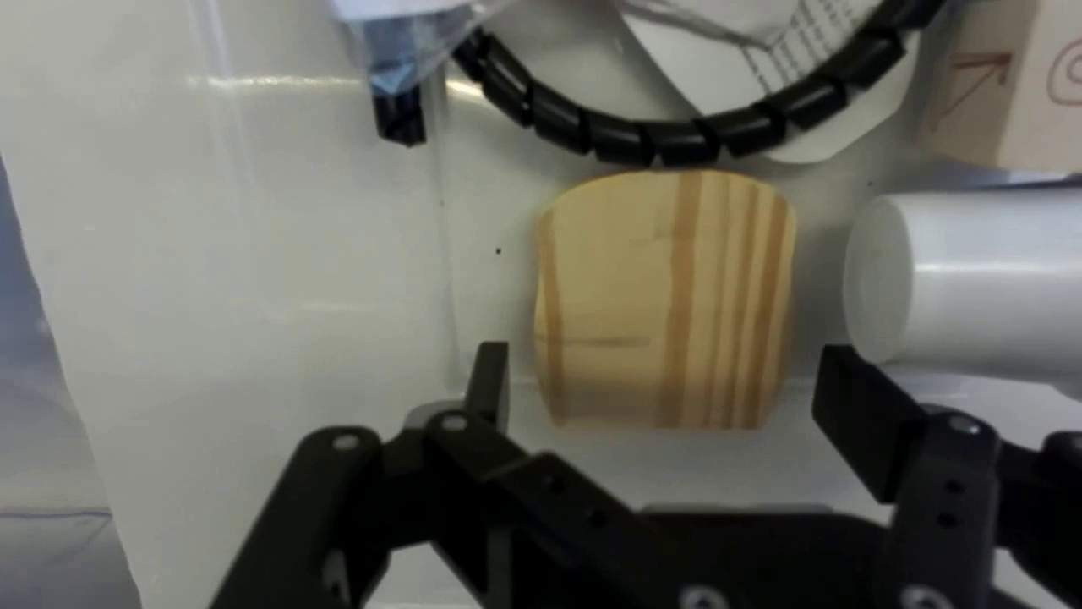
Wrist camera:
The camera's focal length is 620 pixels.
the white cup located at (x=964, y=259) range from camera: 13.0 centimeters.
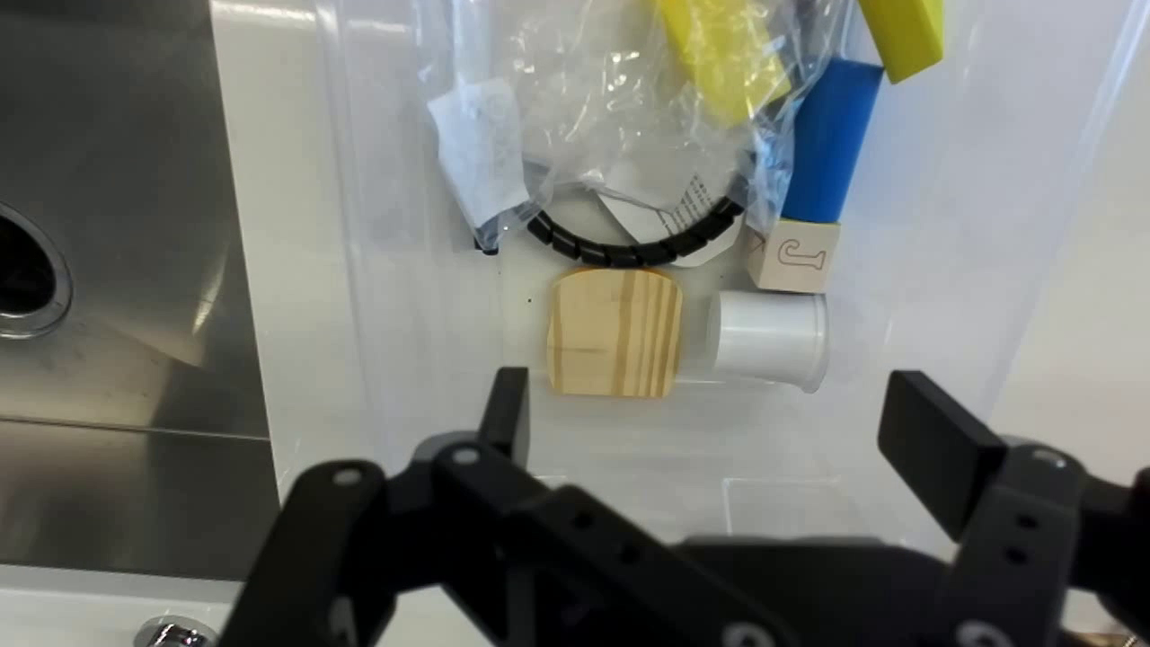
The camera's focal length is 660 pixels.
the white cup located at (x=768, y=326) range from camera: 29.1 centimeters.
